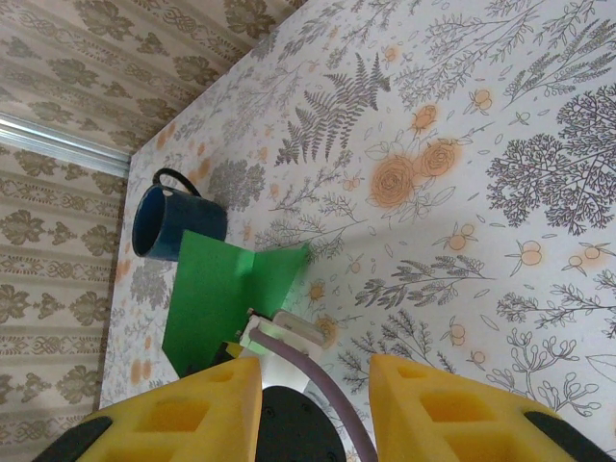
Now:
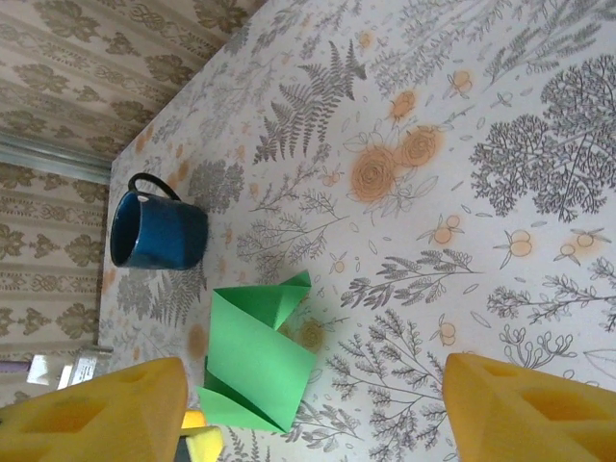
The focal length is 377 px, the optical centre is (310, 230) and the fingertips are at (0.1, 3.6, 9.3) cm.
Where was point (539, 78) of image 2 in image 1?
[556, 100]
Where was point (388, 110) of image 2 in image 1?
[410, 121]
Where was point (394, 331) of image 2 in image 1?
[405, 330]
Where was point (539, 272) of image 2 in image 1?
[547, 281]
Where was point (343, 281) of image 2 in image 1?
[358, 281]
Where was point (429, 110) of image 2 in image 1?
[450, 124]
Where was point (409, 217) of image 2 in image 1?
[425, 223]
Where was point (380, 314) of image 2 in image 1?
[393, 313]
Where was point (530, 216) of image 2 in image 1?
[542, 228]
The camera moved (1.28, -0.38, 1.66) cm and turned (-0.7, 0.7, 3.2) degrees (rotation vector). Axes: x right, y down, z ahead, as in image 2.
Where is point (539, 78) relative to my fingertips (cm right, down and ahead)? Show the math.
Same point in image 1: (556, 100)
Lens distortion: small
Without the rotation = (556, 100) rotated by (0.7, -0.7, -3.2) degrees = (543, 82)
Parallax in x = 543 − 539 = 4 px, too small to triangulate
Estimated depth ≈ 21.8 cm
Right of the camera ≈ 13.4 cm
Down from the camera ≈ -8.9 cm
Offset = (right, down, depth) − fingertips = (13.4, -8.9, 21.8) − (0.1, 3.6, 9.3) = (13.3, -12.5, 12.5) cm
Is that point where the fingertips would close? no
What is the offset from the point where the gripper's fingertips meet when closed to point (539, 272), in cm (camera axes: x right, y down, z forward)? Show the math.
Same point in image 1: (547, 281)
Lens distortion: small
Without the rotation = (547, 281) rotated by (0.7, -0.7, -3.2) degrees = (543, 263)
Parallax in y = 263 − 272 = -9 px, too small to triangulate
Estimated depth ≈ 20.4 cm
Right of the camera = (x − centre x) × depth ÷ focal length = (539 − 310) × 20.4 ÷ 377 = 12.4 cm
Down from the camera = (y − centre y) × depth ÷ focal length = (272 − 230) × 20.4 ÷ 377 = 2.3 cm
Offset = (right, down, depth) − fingertips = (12.4, 2.3, 20.4) − (0.1, 3.6, 9.3) = (12.3, -1.3, 11.1) cm
Is that point where the fingertips would close? no
